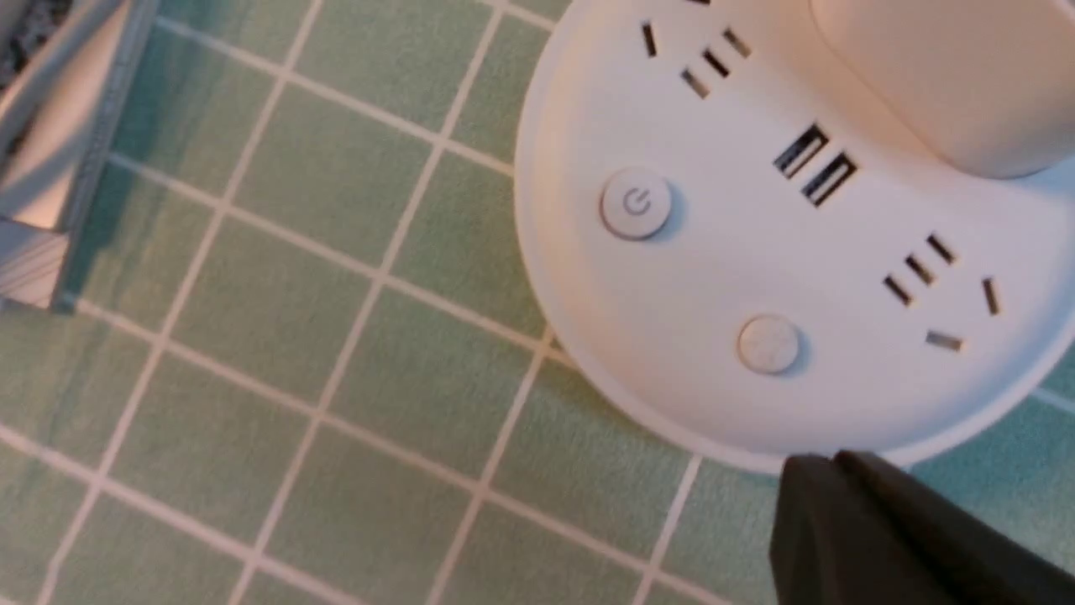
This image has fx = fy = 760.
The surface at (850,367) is 2.9 cm above the table.
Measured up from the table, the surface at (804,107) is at 3.0 cm.
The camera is 19.8 cm above the table.
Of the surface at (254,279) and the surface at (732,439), the surface at (254,279) is lower.
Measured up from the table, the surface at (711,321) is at 3.0 cm.
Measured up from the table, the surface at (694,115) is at 3.0 cm.
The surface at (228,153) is 0.0 cm above the table.
